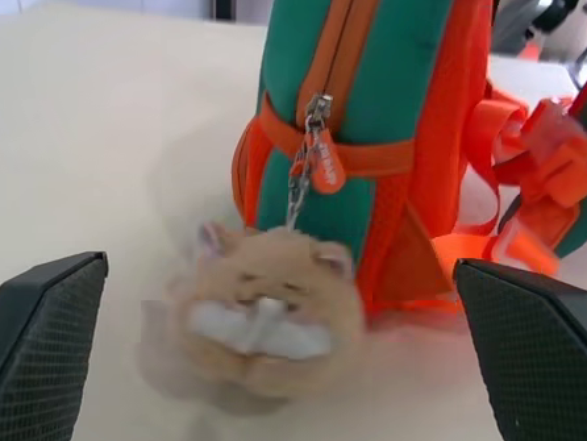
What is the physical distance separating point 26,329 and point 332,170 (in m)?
0.14

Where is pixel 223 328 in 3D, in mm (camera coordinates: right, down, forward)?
(-25, 38, 179)

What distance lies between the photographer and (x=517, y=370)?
0.09m

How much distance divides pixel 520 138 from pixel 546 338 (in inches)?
7.26

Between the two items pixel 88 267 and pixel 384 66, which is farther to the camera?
pixel 384 66

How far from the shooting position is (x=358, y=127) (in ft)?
0.66

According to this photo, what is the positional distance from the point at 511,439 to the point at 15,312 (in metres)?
0.08

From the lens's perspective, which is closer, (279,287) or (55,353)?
(55,353)

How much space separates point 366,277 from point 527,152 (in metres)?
0.09

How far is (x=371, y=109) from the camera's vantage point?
0.646 ft

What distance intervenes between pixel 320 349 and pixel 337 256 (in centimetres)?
3.5

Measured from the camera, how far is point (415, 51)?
0.603 feet

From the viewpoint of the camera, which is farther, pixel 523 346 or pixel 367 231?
pixel 367 231

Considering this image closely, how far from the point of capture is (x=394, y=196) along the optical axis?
0.699 ft

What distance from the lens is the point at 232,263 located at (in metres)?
0.19

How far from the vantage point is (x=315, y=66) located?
197mm

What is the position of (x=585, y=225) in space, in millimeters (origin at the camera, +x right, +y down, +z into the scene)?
(130, 3, 242)

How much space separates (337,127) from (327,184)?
0.091 ft

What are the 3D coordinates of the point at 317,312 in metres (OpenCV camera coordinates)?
(0.009, 0.033, 0.186)

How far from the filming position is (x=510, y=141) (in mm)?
248

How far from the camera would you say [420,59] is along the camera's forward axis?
185 millimetres
